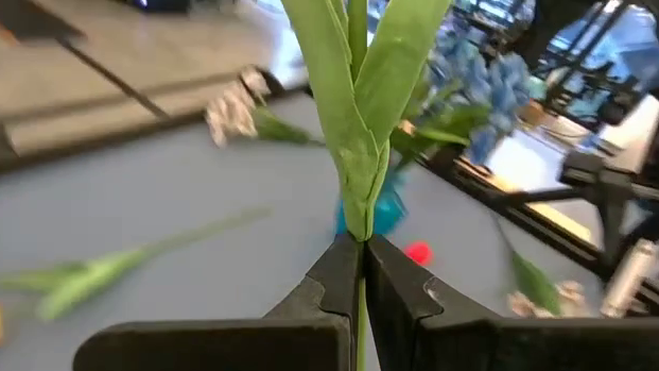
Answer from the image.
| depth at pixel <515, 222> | 0.708 m |
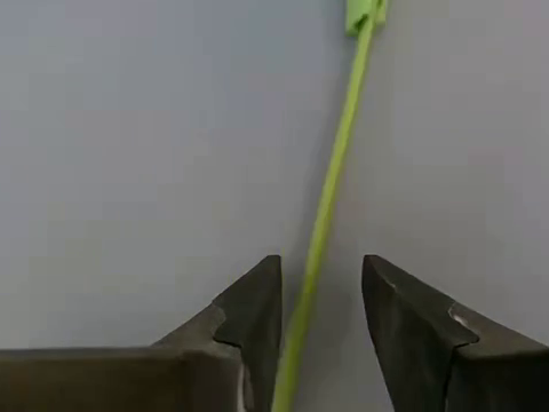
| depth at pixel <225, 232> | 0.120 m |
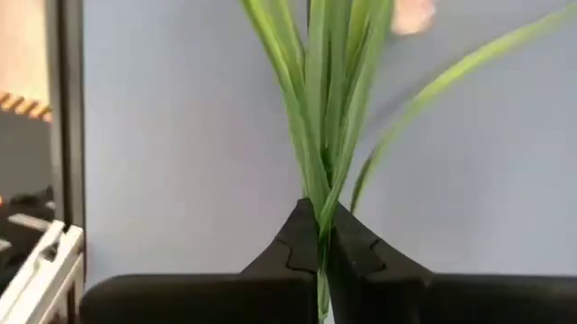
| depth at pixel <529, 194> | 0.121 m |
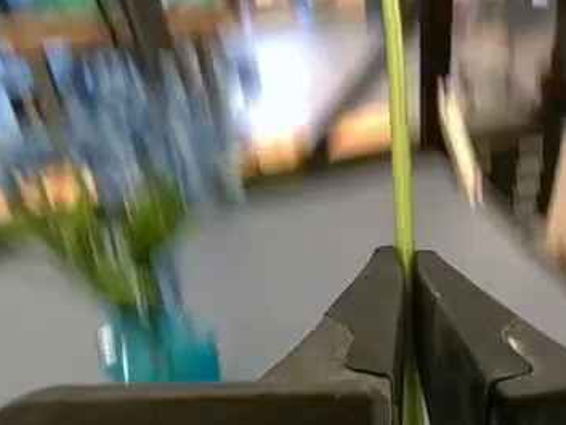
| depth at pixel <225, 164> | 0.288 m |
